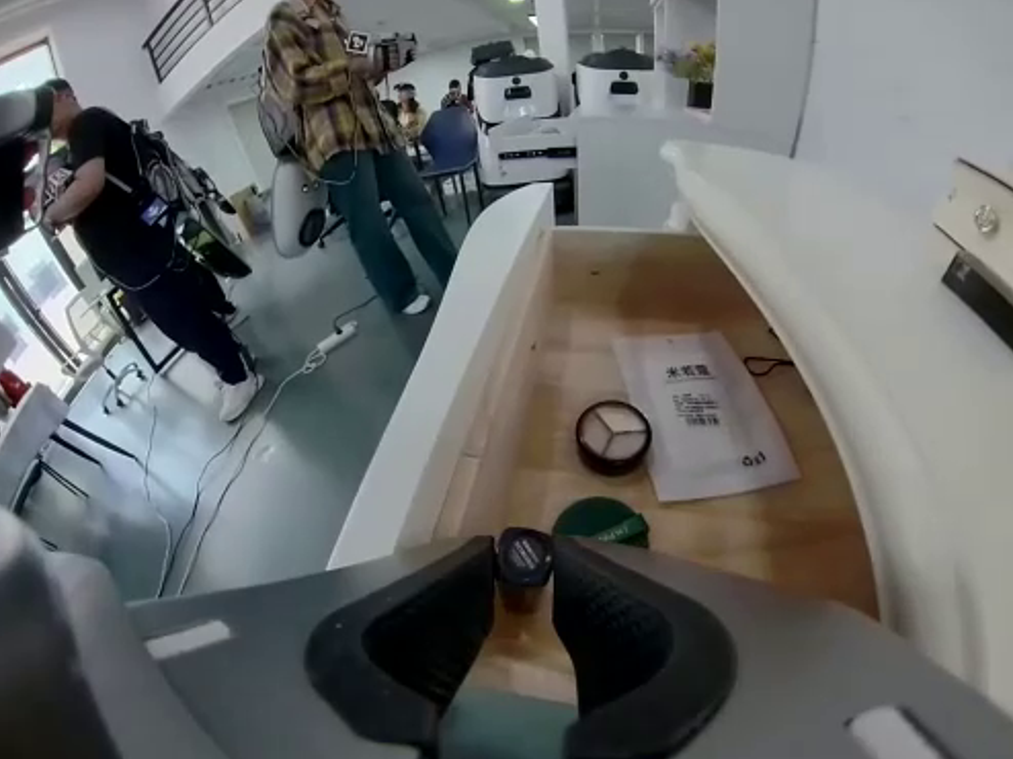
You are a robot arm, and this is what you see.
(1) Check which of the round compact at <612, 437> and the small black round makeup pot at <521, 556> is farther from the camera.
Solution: The round compact.
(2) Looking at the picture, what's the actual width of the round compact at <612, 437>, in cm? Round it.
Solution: 5cm.
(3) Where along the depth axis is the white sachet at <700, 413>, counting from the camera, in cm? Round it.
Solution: 21cm.
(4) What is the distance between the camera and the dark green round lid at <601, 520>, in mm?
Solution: 168mm.
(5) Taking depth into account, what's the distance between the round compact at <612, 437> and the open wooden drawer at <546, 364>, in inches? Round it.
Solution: 4in.
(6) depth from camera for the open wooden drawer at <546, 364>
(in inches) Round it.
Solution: 10in.
